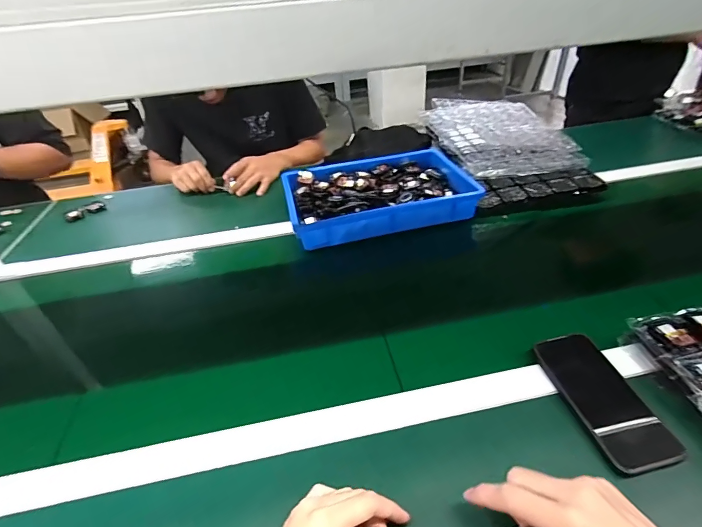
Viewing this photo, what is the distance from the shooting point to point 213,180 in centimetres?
92.5

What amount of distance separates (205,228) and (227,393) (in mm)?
524

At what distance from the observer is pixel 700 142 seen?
1.008 meters

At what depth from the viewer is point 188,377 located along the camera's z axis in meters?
0.473

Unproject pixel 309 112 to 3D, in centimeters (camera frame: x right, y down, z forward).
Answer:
(-12.1, -44.2, 110.0)

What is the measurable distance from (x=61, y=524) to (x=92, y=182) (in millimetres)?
2318

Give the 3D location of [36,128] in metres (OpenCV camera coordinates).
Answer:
(-0.890, -0.381, 1.065)

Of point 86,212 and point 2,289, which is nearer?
point 2,289

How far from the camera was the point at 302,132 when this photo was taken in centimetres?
113.7

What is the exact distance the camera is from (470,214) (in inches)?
29.45

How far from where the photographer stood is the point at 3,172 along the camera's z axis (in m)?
0.979

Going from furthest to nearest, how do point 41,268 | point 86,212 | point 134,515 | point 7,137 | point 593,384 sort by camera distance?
point 7,137 > point 86,212 > point 41,268 > point 134,515 > point 593,384

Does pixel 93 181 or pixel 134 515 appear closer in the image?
pixel 134 515

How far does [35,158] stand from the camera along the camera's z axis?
3.434 feet

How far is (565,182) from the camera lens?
775mm

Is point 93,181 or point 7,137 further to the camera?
point 93,181

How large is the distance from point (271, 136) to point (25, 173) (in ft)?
2.240

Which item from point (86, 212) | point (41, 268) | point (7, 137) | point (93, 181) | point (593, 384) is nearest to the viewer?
point (593, 384)

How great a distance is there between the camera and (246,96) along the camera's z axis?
41.70 inches

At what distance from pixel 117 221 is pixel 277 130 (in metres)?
0.501

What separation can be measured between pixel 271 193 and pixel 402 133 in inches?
14.10

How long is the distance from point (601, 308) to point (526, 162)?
0.369 metres

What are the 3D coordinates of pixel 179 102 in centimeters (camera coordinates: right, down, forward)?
(-47.6, -44.4, 104.2)
